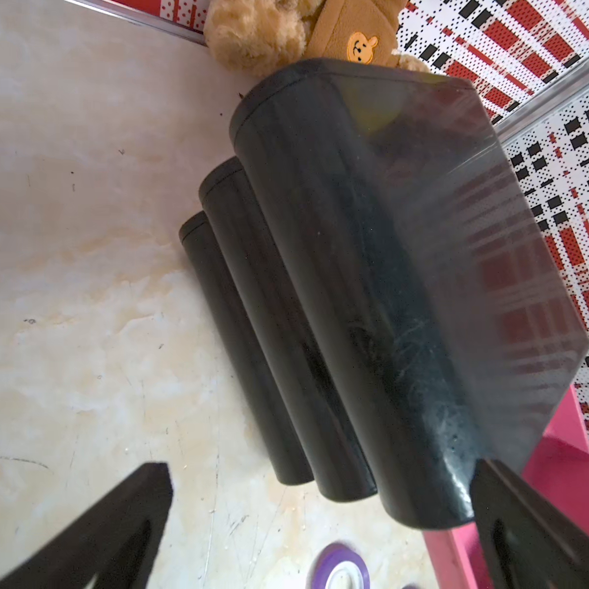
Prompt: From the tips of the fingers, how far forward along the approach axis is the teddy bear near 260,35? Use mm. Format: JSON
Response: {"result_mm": 280}

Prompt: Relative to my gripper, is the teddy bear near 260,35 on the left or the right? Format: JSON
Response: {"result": "left"}

